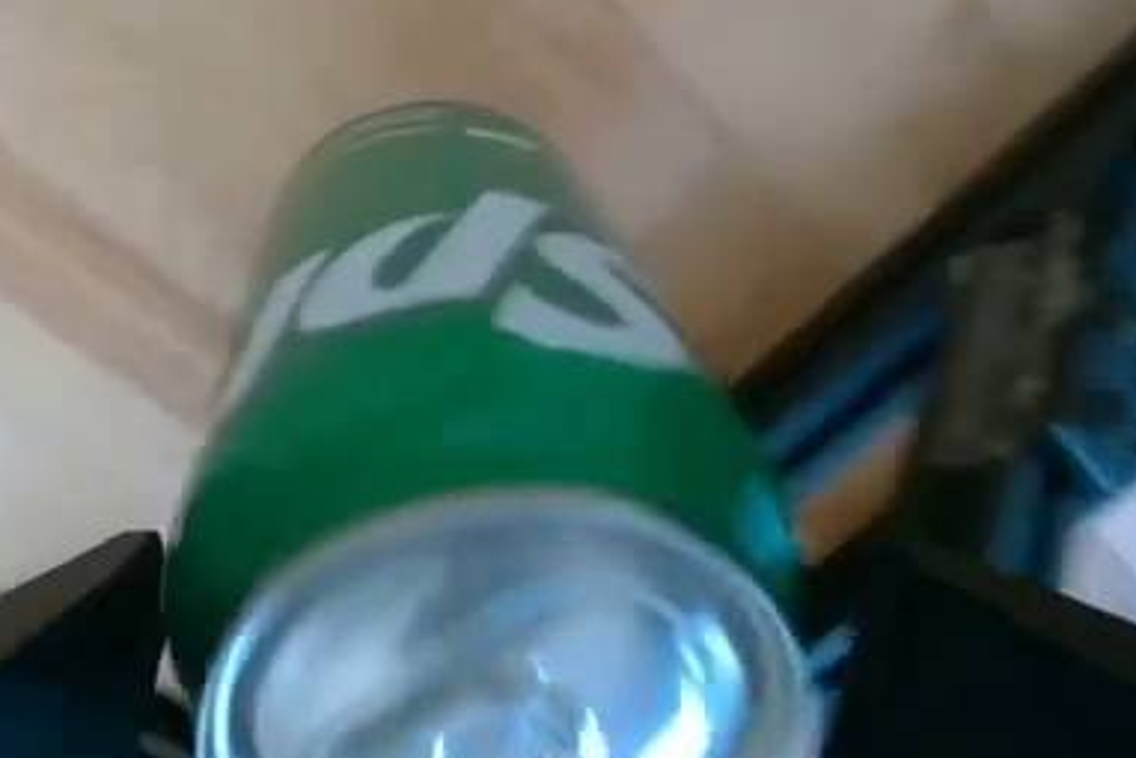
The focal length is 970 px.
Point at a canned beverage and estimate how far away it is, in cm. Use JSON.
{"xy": [480, 578], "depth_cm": 8.4}
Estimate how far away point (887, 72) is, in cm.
18.2
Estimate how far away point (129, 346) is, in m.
0.206
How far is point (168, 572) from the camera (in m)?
0.096
